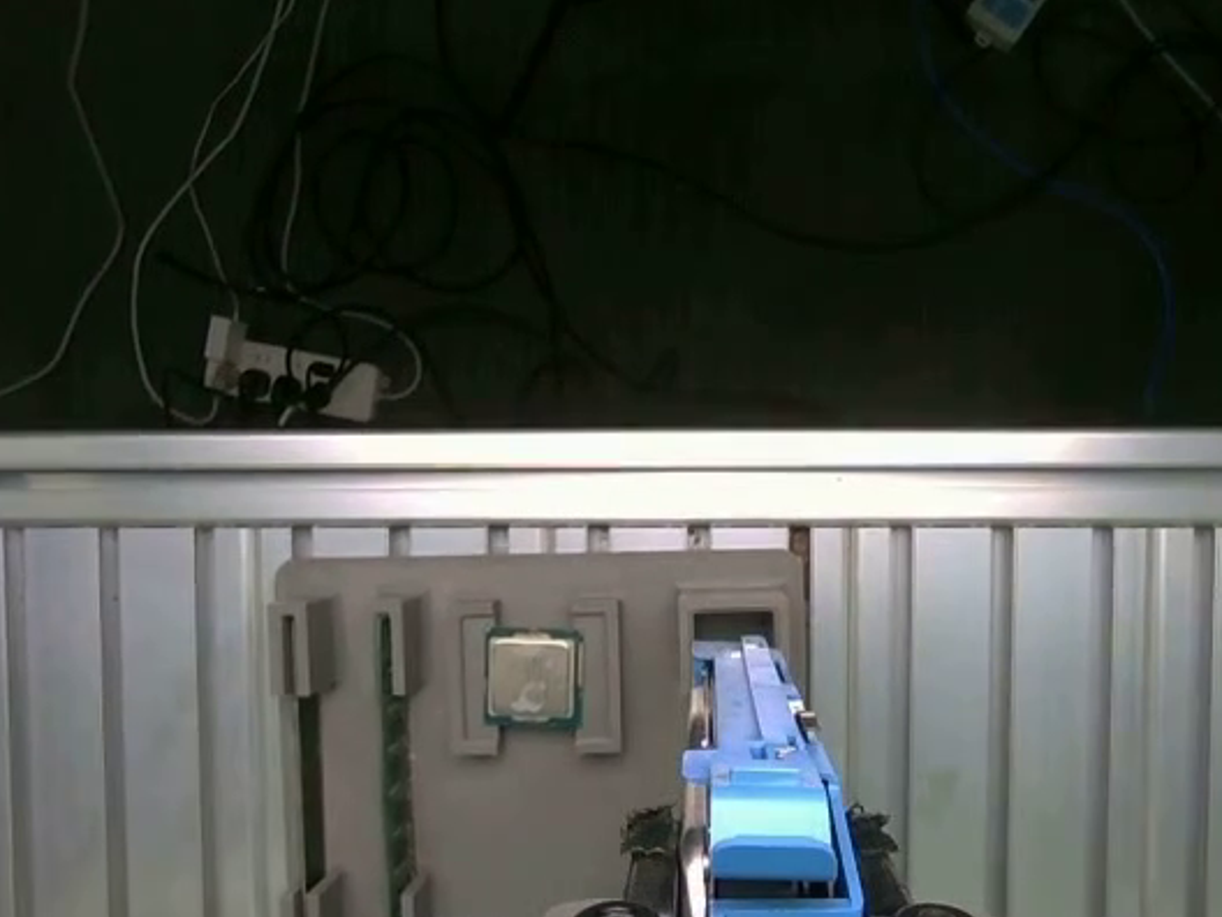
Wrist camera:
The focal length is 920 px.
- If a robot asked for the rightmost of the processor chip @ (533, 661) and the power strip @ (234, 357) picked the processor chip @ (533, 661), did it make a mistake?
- no
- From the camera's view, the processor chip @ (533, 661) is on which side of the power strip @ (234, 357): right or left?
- right
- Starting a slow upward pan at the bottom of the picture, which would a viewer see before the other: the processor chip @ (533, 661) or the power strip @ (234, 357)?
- the processor chip
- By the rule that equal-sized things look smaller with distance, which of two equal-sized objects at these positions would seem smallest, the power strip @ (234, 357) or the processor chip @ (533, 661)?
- the power strip
